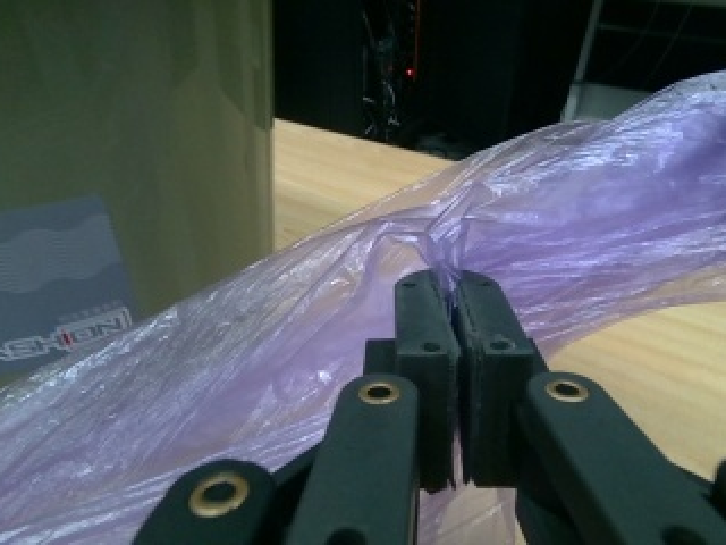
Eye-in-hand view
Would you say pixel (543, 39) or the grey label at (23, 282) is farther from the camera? pixel (543, 39)
